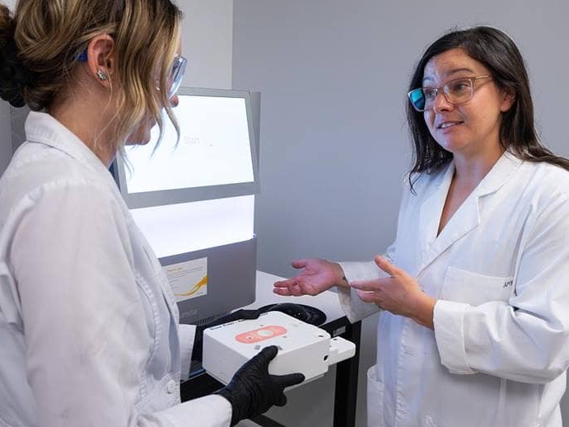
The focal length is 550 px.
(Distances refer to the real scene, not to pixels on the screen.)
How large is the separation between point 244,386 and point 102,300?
1.17ft

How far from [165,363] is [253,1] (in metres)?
1.76

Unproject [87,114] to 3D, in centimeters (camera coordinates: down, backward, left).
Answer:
(-13, -72, 26)

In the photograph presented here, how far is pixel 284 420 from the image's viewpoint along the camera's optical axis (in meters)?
2.30

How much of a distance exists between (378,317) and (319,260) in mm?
566

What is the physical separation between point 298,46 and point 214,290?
112cm

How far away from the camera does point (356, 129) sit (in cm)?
193

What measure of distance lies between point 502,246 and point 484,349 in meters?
0.21

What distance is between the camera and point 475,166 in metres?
1.26

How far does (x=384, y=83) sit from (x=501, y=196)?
0.79m

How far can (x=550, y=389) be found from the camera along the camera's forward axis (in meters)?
1.17

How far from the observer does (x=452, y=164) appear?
136cm

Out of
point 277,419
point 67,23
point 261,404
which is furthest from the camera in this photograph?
point 277,419

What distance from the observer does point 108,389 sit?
1.98ft

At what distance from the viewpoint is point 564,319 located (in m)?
1.03

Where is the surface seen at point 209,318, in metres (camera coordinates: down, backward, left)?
(0.26, -1.34, 0.19)

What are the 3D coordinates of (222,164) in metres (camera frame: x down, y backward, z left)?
(-0.12, -1.34, 0.15)

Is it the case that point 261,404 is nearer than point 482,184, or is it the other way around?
point 261,404

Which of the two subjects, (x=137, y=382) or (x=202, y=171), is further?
(x=202, y=171)

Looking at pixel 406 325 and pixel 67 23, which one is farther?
pixel 406 325

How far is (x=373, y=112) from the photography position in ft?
6.19

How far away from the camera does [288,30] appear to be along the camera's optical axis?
2.09 m

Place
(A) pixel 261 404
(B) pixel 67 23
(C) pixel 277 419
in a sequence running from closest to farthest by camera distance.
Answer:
(B) pixel 67 23 < (A) pixel 261 404 < (C) pixel 277 419
